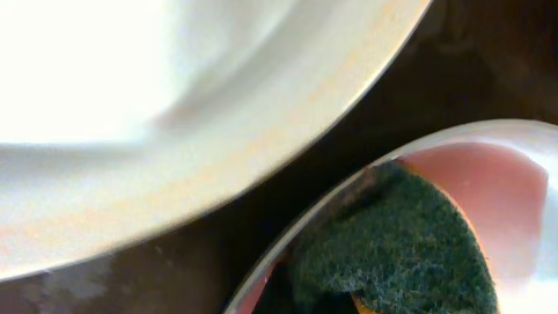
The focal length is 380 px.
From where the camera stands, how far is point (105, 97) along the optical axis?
3.25 inches

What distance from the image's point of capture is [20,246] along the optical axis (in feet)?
0.240

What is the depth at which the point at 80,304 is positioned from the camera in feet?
0.309

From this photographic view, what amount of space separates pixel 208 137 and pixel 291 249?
0.109ft

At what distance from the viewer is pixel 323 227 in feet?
0.302

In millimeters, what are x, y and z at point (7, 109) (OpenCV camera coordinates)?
(-53, -9, 77)

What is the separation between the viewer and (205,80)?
3.46 inches

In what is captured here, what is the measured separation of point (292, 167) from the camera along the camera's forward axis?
0.103 meters

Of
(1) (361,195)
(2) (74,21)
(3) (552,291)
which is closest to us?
(2) (74,21)

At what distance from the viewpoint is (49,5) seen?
7.4cm

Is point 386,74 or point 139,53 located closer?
point 139,53

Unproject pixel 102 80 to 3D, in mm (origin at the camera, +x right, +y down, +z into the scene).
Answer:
(-37, -16, 81)

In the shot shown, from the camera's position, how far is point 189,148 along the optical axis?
0.088m

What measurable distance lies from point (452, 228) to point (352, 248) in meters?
0.031

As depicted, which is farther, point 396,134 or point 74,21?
point 396,134

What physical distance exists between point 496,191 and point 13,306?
0.140m

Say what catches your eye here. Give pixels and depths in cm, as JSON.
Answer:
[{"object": "sponge", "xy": [402, 254], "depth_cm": 9.3}]

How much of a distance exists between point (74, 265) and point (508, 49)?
0.143 m
